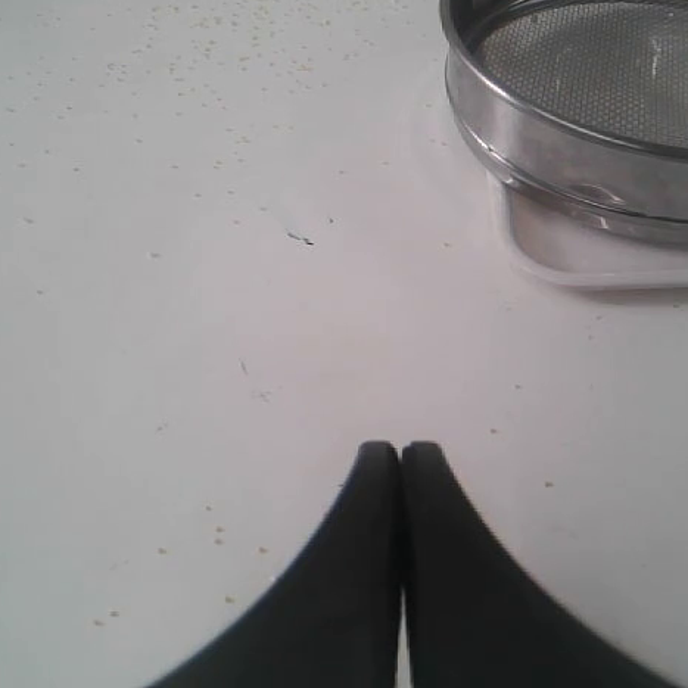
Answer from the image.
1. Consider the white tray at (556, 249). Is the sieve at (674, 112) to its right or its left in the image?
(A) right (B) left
(A)
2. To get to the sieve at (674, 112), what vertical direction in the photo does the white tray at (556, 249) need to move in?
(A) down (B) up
(B)
